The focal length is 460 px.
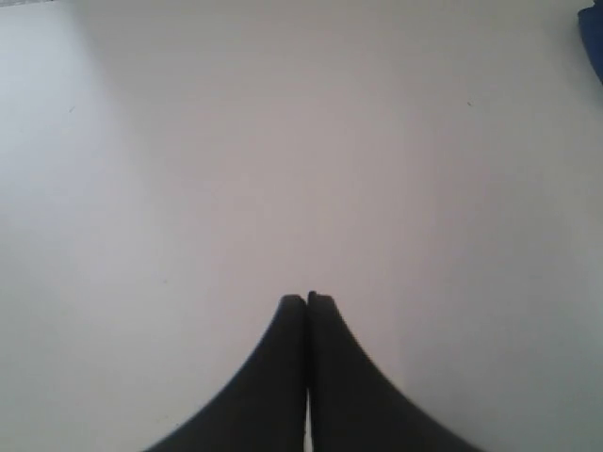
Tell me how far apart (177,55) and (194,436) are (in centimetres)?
47.7

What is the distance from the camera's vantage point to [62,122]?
1.351 ft

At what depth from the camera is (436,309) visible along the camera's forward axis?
0.836ft

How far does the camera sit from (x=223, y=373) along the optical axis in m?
0.239

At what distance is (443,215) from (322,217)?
3.12 inches

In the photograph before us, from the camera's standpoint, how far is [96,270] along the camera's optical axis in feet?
0.975

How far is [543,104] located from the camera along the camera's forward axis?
0.383 meters

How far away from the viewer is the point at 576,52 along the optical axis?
0.438 metres

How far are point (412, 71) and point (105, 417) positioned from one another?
0.366 metres

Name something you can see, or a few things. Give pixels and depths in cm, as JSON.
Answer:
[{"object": "towel", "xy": [594, 28], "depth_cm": 42.3}]

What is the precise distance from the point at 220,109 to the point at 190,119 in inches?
1.06

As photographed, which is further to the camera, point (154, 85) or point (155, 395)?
point (154, 85)

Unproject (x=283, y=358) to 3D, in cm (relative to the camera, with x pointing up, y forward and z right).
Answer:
(-2.8, 8.5, -0.3)

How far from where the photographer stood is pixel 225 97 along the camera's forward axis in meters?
0.424

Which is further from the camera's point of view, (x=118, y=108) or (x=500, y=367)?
(x=118, y=108)

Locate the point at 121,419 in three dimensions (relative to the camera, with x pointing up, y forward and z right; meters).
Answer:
(-0.104, 0.227, -0.086)

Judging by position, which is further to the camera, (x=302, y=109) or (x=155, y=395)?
(x=302, y=109)

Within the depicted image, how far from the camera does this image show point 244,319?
0.261m
